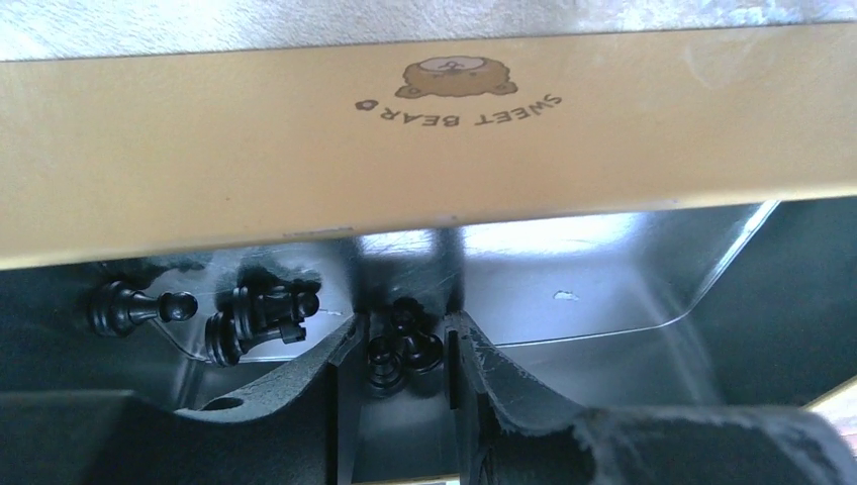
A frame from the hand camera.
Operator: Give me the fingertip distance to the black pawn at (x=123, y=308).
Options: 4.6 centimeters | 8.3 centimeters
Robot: 8.3 centimeters
